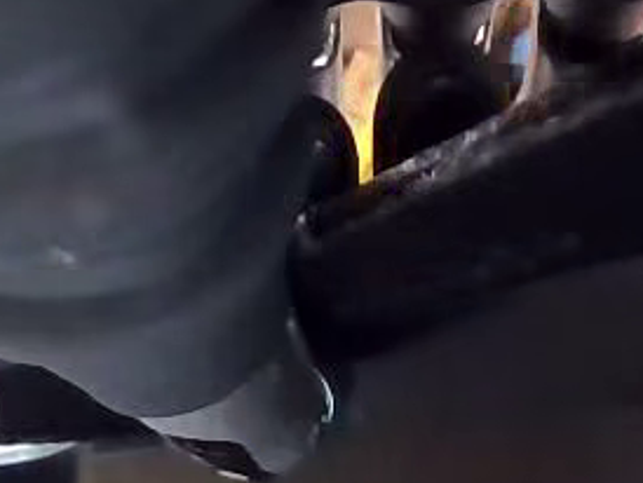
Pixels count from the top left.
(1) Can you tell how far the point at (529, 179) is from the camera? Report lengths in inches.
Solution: Approximately 2.7 in.
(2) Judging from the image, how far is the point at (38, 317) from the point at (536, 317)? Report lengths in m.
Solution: Approximately 0.053 m.
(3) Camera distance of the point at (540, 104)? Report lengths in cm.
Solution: Approximately 6.5 cm.
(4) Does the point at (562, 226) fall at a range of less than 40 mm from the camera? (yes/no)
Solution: No.
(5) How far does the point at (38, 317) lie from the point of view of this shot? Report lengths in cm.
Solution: Approximately 6.3 cm.
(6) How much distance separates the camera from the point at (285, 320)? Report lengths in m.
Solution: Approximately 0.079 m.
